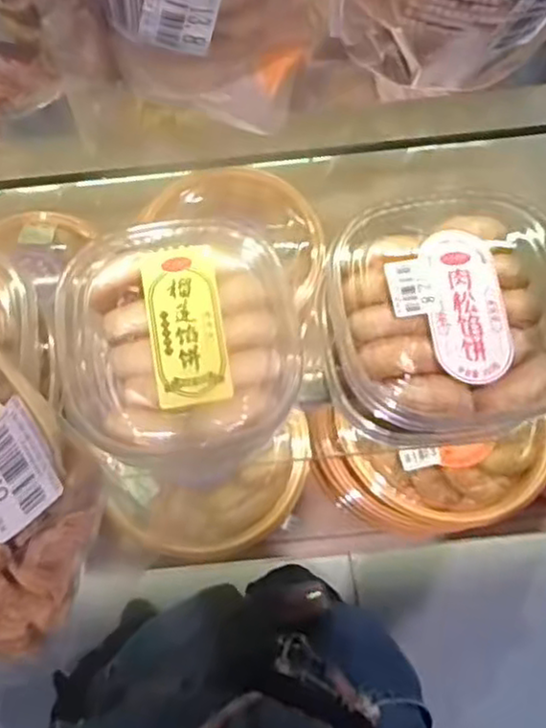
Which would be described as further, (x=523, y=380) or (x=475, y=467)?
(x=475, y=467)

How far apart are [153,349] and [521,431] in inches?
17.72

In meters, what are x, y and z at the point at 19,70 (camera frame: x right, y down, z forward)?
(-0.105, -0.122, 0.271)

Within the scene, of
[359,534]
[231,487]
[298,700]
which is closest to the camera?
[298,700]

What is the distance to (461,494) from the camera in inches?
30.39

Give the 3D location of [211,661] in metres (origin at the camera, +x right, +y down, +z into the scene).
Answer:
(-0.045, 0.207, 0.496)

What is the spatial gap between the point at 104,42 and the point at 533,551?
1.42 m

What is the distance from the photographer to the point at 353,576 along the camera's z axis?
1472 millimetres

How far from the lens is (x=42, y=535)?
0.26 meters

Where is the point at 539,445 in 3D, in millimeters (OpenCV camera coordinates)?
(277, 85, 778)

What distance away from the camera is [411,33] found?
0.30 meters

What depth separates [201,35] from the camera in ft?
0.91

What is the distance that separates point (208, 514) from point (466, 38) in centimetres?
55.2

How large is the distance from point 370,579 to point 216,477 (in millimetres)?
789

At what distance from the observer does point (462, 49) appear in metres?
0.31

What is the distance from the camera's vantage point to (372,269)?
0.49 metres

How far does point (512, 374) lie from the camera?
19.22 inches

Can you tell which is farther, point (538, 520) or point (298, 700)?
point (538, 520)

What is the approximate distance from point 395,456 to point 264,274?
33.5 centimetres

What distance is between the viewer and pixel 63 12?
0.25m

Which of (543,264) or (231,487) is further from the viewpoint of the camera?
(231,487)

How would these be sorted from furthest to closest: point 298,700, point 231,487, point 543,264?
point 231,487 → point 543,264 → point 298,700

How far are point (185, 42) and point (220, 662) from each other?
0.40 metres
